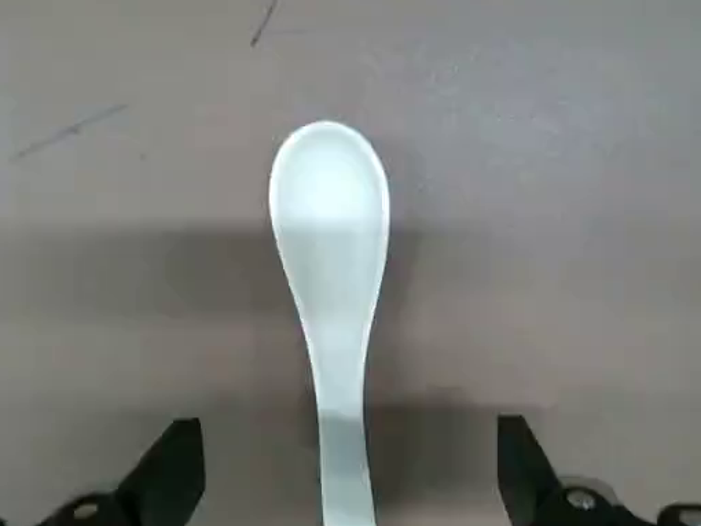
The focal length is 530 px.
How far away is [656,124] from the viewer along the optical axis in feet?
0.528

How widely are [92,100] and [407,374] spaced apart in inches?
5.30

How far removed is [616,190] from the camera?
0.164 m

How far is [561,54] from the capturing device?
0.160 metres

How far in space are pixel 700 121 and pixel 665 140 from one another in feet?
0.041

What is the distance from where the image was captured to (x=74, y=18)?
0.555 feet

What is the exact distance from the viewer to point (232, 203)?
17.3cm

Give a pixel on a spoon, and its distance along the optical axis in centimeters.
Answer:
(330, 279), 16.5 centimeters

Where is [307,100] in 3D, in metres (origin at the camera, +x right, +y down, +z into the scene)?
(-0.014, -0.052, 0.168)

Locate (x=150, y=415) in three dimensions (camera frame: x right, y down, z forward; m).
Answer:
(-0.067, 0.051, 0.185)

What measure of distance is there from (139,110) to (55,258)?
0.184 ft

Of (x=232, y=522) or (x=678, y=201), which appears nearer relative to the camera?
(x=678, y=201)

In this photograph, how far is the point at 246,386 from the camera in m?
0.181

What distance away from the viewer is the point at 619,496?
178 millimetres

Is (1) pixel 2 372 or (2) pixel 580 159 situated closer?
(2) pixel 580 159

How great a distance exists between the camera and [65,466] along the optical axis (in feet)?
0.621

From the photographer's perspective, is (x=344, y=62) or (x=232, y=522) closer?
(x=344, y=62)

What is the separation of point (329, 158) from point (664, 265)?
11.3cm
